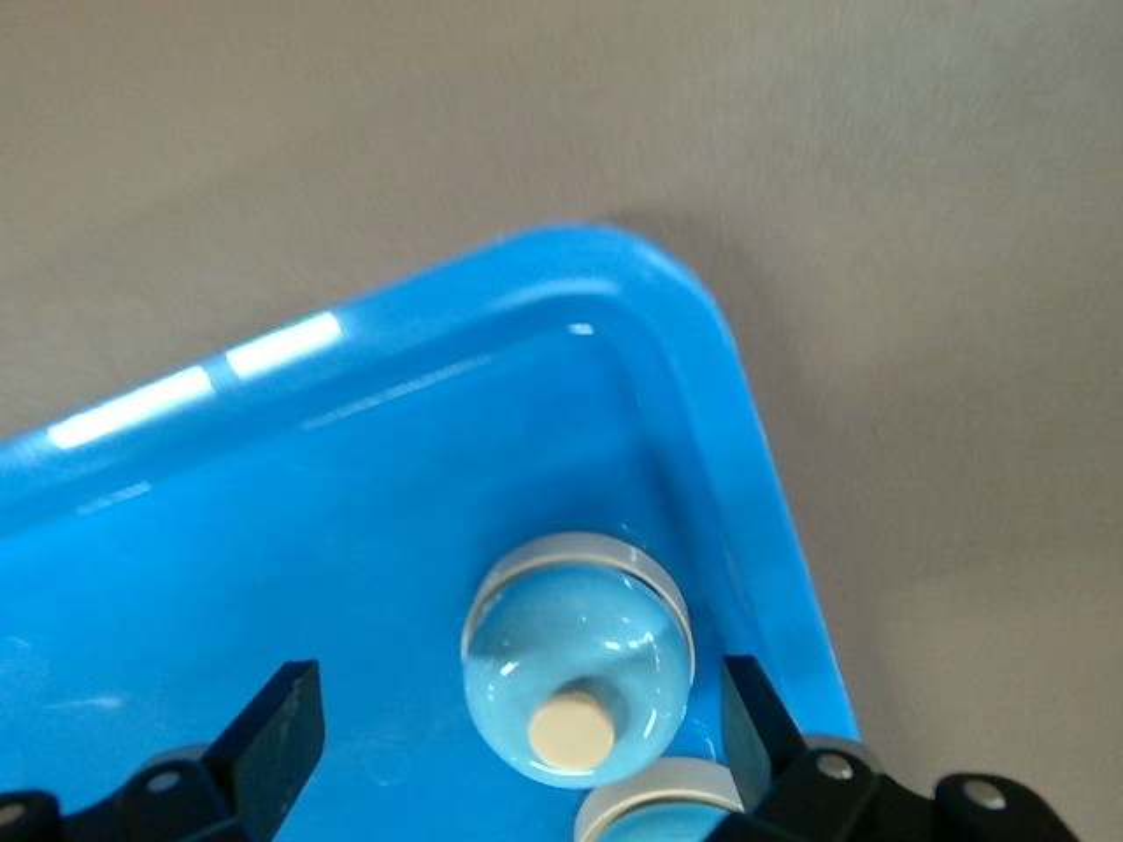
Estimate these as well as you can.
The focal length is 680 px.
how far is the blue bell from the camera along each axis (x right, y up, z backward)? give three numbers in centimetres.
(0.3, -5.9, -15.8)

